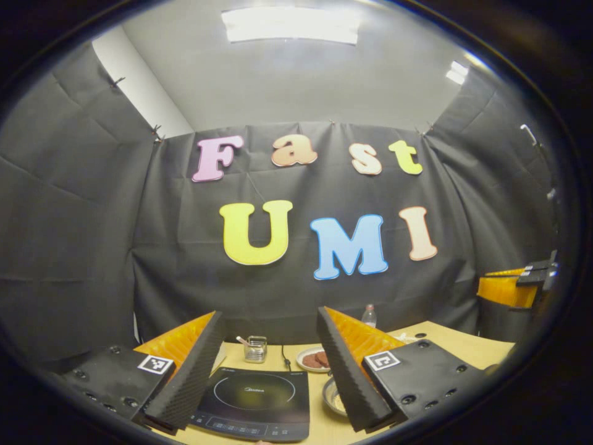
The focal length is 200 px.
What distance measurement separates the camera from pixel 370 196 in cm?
102.7

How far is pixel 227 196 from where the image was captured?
99.3cm

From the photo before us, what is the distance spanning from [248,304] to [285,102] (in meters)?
2.833

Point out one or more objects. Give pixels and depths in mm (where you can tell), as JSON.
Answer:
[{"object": "black induction cooktop", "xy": [252, 395]}, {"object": "silver pot", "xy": [332, 395]}, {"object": "glass holder", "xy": [255, 349]}, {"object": "bottle", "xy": [369, 316], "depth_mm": 700}]

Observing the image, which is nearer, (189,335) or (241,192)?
(189,335)

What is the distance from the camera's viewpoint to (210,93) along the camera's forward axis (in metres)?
2.096

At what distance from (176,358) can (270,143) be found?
1.298m

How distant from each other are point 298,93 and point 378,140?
5.800ft

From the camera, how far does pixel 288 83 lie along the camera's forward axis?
6.792ft

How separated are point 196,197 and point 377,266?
103.6 centimetres

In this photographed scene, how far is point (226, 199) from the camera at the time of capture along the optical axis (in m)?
0.985

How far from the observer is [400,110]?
7.192ft

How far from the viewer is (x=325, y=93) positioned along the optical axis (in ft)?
7.133

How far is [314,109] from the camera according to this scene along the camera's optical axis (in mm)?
2429

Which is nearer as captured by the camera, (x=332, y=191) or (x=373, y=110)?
(x=332, y=191)

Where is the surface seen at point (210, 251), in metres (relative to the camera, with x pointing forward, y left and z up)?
(0.864, 0.407, -0.160)

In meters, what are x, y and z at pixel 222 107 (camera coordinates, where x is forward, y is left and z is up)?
(2.348, 1.032, 1.998)
